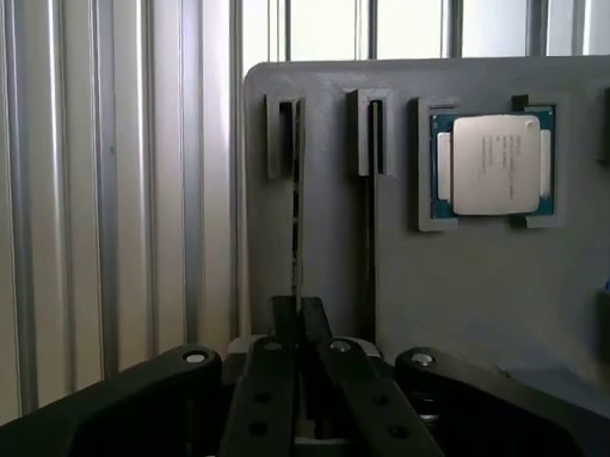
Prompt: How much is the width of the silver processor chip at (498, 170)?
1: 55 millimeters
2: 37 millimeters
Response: 2

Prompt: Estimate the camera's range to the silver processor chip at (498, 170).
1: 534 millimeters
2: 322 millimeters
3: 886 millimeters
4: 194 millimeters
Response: 4

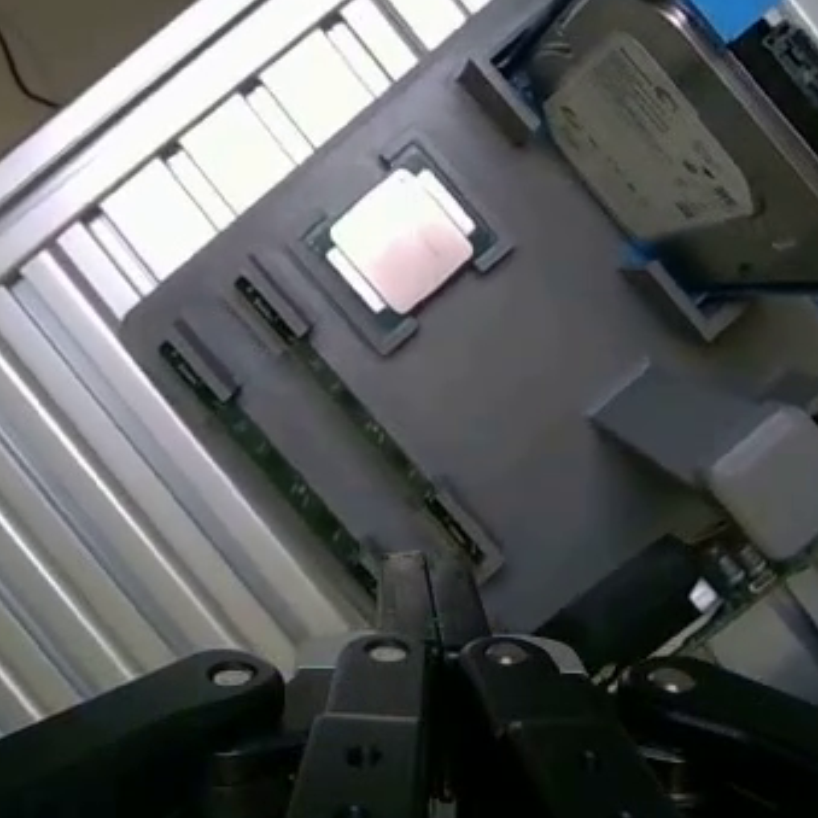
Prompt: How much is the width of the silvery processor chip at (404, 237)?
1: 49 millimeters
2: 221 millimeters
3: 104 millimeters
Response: 1

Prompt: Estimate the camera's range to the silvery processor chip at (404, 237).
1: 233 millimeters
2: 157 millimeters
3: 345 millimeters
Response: 3

